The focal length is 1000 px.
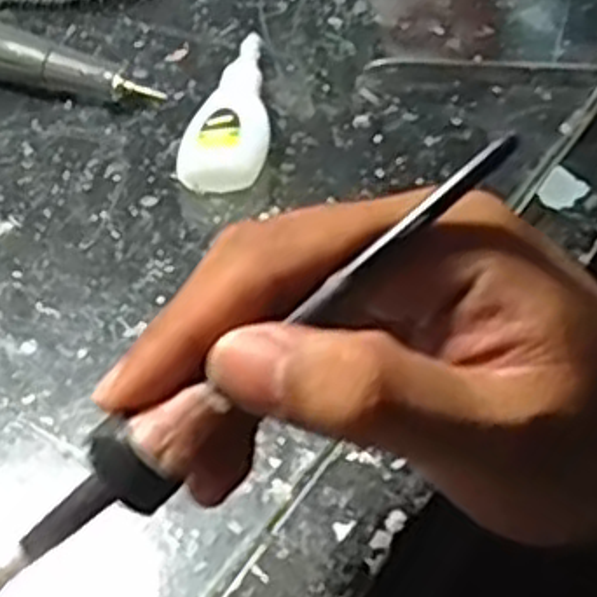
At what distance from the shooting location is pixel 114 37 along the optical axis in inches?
18.44

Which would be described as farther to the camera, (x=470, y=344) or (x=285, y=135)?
(x=285, y=135)

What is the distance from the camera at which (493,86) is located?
44.2 cm

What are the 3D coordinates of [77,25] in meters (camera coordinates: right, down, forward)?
(-0.108, -0.134, 0.472)

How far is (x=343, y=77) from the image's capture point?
450 millimetres

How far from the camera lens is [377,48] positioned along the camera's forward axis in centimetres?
46.0

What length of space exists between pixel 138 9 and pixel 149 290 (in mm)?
179

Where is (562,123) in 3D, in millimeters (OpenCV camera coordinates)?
(108, -73, 428)

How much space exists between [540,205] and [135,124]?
170 millimetres

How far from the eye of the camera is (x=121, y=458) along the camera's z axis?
0.211m

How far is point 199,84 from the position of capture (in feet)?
1.458

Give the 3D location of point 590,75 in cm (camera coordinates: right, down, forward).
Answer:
(12.3, -9.5, 43.8)

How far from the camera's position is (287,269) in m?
0.214

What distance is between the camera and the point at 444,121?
1.416 ft

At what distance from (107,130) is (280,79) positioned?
0.269 ft

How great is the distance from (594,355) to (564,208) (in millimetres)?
188

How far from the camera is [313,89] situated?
44.4 cm

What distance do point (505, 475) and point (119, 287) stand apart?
0.195 meters

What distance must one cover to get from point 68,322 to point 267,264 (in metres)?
0.167
